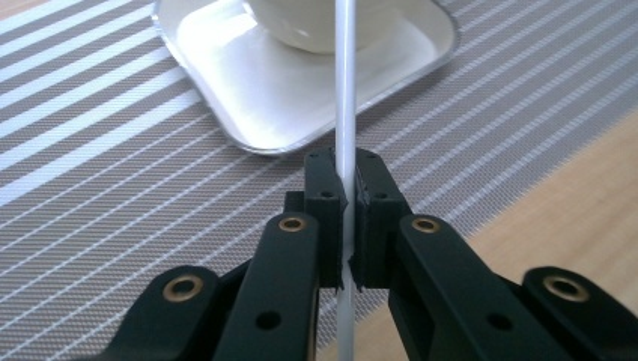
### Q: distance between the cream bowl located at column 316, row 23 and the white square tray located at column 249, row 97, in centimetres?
Approximately 5.8 cm.

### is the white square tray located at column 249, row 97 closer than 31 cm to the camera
Yes.

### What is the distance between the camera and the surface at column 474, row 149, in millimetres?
Approximately 177 mm.

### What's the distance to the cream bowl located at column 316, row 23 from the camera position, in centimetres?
Approximately 16.4 cm.

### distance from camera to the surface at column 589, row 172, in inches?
Approximately 6.7 in.

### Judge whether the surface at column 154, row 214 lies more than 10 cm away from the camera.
Yes.

